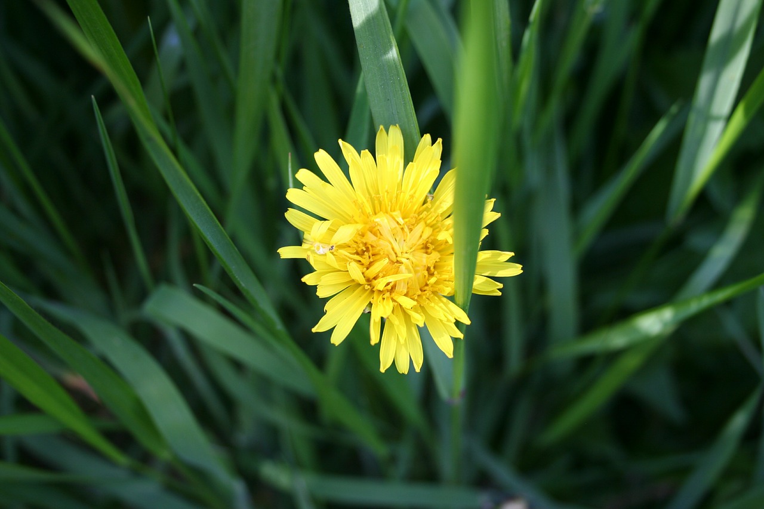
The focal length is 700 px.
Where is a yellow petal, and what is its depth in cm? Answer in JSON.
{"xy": [414, 344], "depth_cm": 11.5}
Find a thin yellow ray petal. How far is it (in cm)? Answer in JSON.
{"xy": [316, 204], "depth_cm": 11.5}
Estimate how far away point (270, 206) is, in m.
0.17
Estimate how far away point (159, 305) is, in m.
0.14
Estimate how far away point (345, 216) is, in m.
0.12
